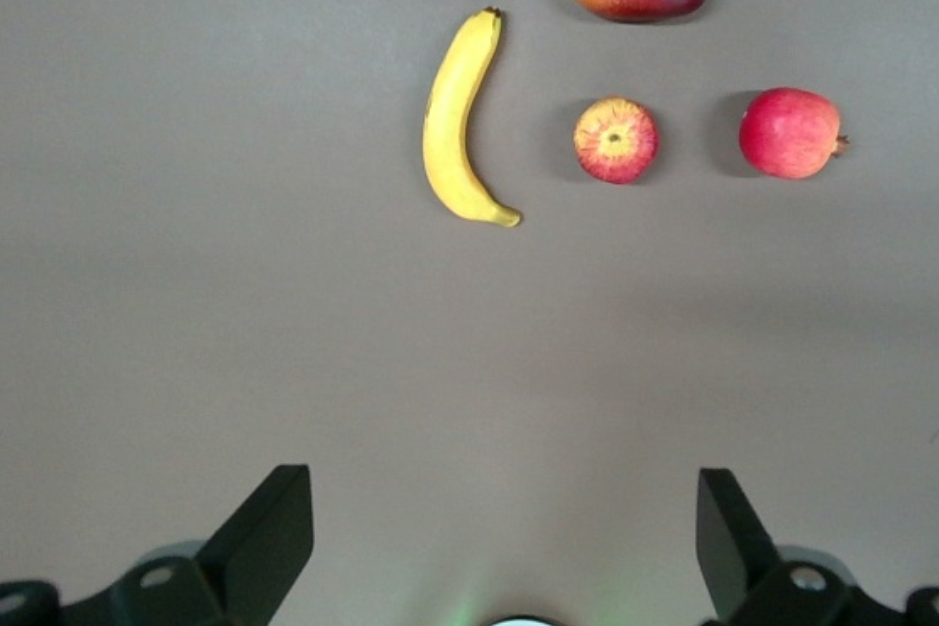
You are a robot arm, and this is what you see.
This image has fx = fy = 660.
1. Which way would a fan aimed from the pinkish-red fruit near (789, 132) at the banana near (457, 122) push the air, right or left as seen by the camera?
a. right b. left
b.
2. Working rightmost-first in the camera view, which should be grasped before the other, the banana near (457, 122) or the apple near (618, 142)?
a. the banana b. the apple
b.
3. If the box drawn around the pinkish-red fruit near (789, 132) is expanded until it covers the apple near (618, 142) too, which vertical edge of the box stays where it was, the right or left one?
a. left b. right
b.
